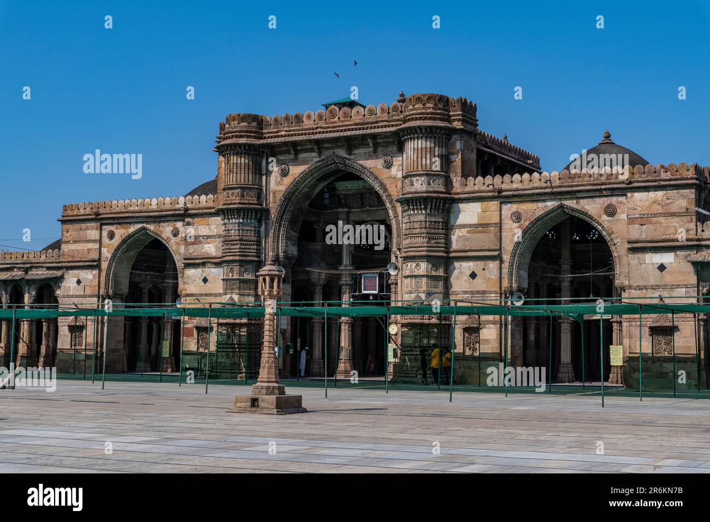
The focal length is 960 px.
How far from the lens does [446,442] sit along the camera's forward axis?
1488 centimetres

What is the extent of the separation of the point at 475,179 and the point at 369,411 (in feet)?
49.9

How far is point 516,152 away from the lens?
40.5m

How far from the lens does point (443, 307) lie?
3159cm

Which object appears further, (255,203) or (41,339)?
(41,339)

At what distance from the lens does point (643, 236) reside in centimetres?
3150

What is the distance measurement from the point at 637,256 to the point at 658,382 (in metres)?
4.13

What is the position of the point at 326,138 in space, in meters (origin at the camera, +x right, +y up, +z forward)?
(-1.10, 4.72, 37.12)

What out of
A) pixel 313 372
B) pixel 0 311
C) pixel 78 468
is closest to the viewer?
pixel 78 468

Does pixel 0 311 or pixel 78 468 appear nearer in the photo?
pixel 78 468

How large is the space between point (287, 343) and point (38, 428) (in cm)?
2210

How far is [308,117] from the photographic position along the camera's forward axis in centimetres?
3766

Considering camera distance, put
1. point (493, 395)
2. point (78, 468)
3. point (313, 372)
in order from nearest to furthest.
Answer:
point (78, 468)
point (493, 395)
point (313, 372)

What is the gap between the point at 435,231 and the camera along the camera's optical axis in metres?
34.6

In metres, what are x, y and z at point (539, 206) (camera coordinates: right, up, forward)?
(6.44, 1.92, 33.66)

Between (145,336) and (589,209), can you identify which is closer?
(589,209)

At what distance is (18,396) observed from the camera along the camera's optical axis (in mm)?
25812

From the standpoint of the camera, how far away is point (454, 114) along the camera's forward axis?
1382 inches

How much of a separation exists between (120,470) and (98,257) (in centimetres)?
3217

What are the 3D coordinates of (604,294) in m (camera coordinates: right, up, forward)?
(11.14, -1.50, 43.03)

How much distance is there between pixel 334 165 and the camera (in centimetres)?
3766

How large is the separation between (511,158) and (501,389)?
11344 millimetres

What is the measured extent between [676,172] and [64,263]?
26.3 m
